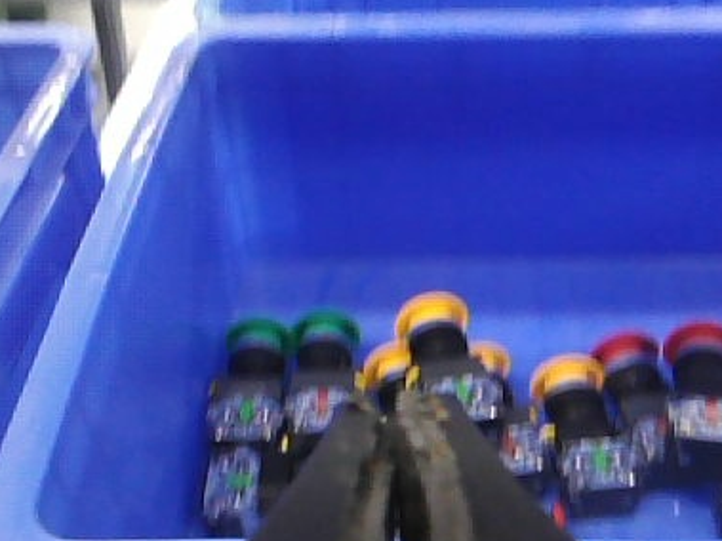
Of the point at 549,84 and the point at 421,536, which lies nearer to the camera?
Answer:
The point at 421,536
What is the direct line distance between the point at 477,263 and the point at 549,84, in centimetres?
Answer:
Around 12.8cm
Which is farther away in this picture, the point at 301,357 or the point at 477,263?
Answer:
The point at 477,263
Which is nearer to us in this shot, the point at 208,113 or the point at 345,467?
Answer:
The point at 345,467
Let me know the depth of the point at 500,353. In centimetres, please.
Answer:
Around 47.9cm
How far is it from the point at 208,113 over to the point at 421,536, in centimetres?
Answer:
Around 41.5cm
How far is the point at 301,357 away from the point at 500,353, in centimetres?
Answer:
Around 10.2cm
